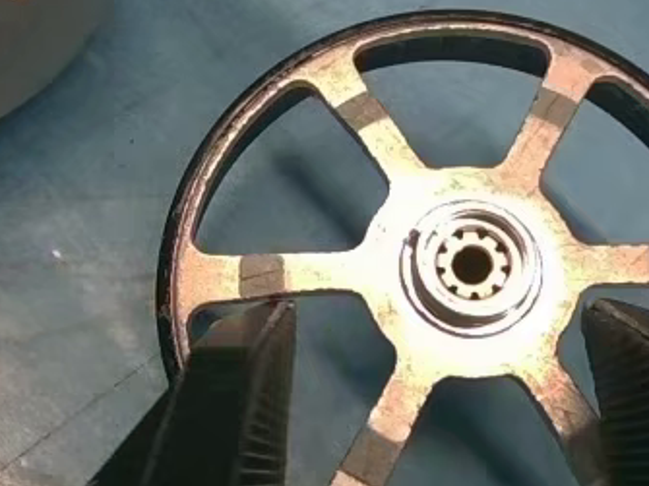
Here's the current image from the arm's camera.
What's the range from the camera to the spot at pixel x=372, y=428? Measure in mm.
That's 103 mm.
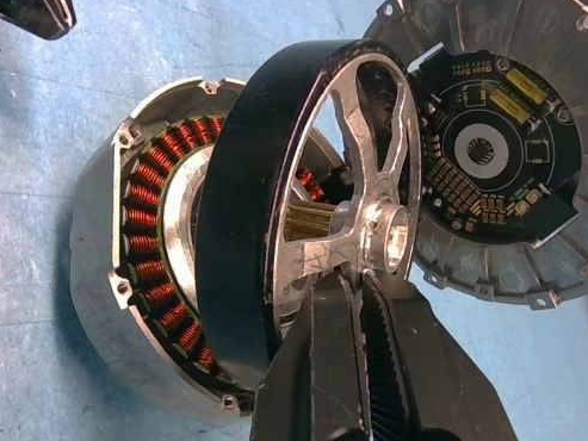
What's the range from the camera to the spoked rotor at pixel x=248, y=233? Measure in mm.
That's 79 mm.
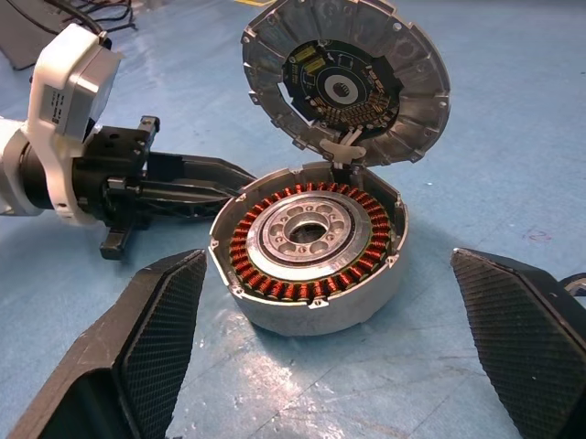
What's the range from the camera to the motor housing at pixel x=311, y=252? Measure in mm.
That's 164 mm.
